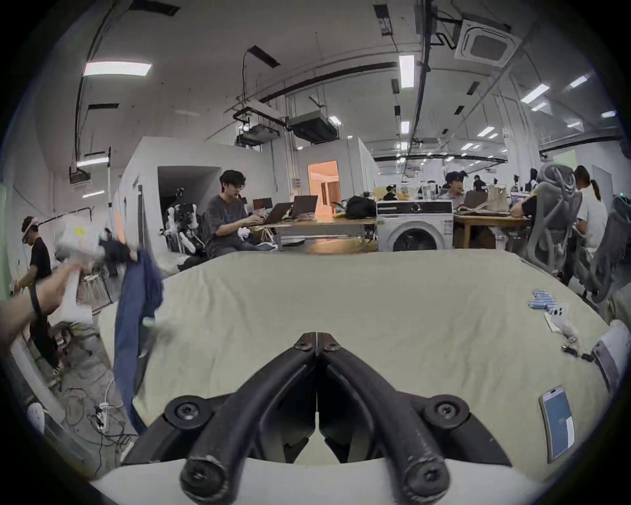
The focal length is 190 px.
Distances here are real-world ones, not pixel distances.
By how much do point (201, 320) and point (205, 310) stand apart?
59 millimetres

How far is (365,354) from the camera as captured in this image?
13.00 inches

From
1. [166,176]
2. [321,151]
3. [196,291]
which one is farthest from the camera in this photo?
[321,151]

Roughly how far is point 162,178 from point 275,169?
378.2 centimetres

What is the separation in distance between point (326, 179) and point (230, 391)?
6903 mm

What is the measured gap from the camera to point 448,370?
0.779 feet

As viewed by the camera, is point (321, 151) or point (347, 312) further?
point (321, 151)

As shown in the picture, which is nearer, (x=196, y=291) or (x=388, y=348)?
(x=388, y=348)

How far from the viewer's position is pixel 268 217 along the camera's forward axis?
1.44 m

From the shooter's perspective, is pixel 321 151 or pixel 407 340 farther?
pixel 321 151

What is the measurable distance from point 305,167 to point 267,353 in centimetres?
682.3

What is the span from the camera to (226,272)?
0.95m

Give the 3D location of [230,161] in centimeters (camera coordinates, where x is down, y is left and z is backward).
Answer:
(-271.4, 252.3, -475.2)

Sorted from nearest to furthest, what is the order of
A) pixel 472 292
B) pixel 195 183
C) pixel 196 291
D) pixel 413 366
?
pixel 413 366, pixel 472 292, pixel 196 291, pixel 195 183

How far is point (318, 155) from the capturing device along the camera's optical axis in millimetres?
6065

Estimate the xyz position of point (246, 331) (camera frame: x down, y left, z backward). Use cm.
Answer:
(20.3, 17.8, -43.8)

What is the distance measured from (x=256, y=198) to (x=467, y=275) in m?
5.97

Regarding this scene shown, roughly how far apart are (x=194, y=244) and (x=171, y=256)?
945 millimetres

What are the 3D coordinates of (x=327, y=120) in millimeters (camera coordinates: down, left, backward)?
(-4110, -376, -4870)

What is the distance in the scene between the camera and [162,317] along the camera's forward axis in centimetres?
49.1

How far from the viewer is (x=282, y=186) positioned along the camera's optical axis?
6208 millimetres

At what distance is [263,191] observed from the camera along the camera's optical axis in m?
5.92

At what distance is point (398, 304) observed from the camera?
1.616 ft
